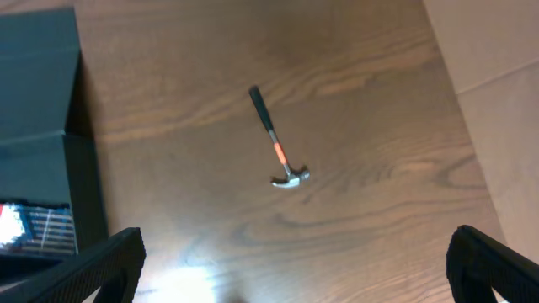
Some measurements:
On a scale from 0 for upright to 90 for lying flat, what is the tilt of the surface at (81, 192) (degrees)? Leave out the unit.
0

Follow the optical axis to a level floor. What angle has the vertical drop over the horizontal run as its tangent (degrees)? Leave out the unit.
81

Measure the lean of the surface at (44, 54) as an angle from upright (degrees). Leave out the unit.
85

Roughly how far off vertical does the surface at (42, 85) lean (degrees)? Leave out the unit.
62

